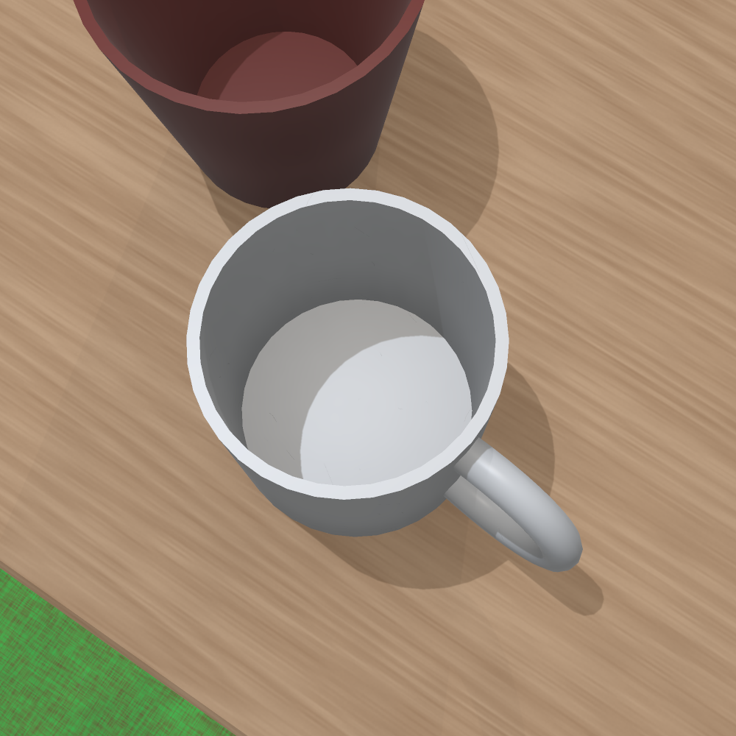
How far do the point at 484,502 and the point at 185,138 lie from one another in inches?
4.92

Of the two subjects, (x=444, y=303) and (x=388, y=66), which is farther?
(x=444, y=303)

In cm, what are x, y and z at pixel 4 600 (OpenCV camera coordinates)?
(-38.0, 24.3, 120.1)

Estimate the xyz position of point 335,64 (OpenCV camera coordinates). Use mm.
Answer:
(-10, -96, 363)

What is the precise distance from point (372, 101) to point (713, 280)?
12.5cm

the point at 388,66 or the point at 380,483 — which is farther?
the point at 388,66

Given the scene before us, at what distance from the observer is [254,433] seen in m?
0.335

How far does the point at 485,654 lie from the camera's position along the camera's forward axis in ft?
1.057

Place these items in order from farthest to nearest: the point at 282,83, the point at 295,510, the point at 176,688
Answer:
1. the point at 282,83
2. the point at 176,688
3. the point at 295,510

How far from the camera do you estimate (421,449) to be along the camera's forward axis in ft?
1.092

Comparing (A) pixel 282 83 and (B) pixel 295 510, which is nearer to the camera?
(B) pixel 295 510

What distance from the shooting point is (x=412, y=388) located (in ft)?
1.106

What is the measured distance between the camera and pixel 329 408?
1.103ft

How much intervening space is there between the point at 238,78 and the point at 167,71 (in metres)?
0.032

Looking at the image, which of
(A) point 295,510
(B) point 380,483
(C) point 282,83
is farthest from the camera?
(C) point 282,83

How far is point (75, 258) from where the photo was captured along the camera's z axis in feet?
1.159

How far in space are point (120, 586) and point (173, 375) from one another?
0.207 ft

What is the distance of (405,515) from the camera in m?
0.304

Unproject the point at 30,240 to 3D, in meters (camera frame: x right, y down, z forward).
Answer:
(-0.104, -0.039, 0.355)

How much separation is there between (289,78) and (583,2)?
0.098 m

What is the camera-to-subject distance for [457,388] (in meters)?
0.337

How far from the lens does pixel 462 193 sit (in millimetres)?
356
